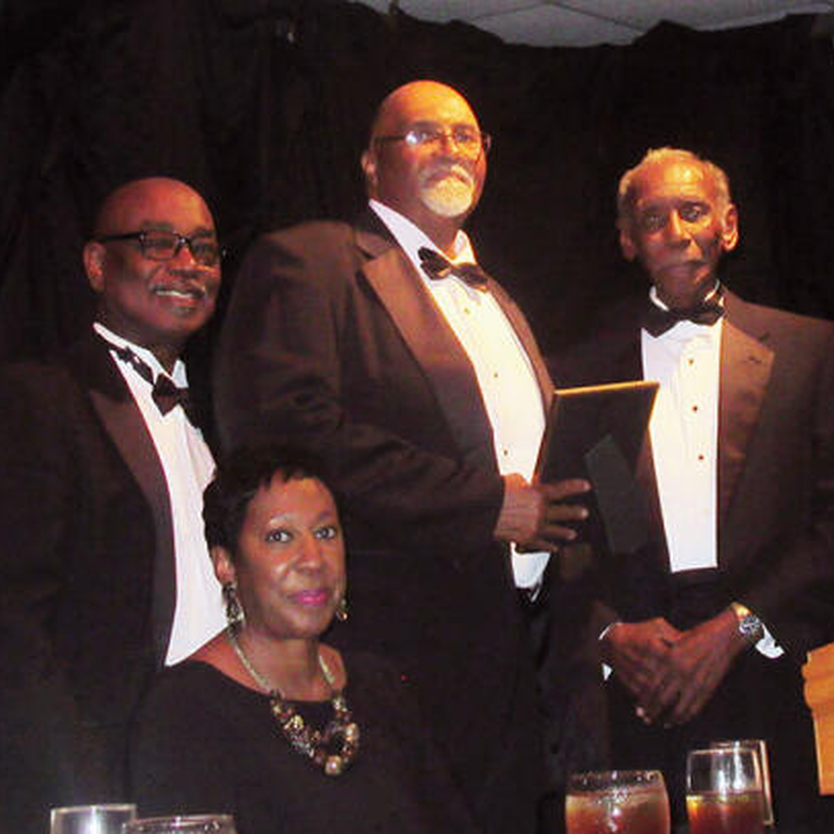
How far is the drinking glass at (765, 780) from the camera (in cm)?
176.0
